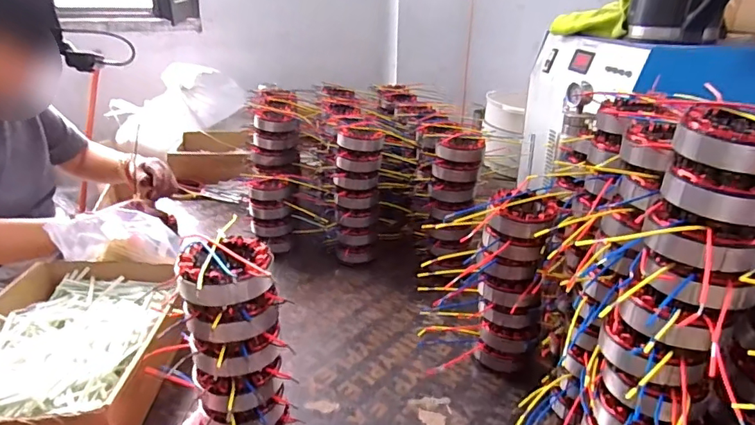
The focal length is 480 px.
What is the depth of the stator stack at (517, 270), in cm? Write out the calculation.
Edges: (524, 191), (496, 373)
Actual size: about 25.0 cm
Size in the image = sqrt((524 - 496)^2 + (373 - 191)^2) = 184 px
Distance = focal length * actual size / size in the image = 480 * 25.0 / 184 = 65.2 cm
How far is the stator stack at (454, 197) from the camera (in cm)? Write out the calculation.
Edges: (462, 131), (439, 270)
Actual size: about 25.9 cm
Size in the image = sqrt((462 - 439)^2 + (270 - 131)^2) = 141 px
Distance = focal length * actual size / size in the image = 480 * 25.9 / 141 = 88.2 cm
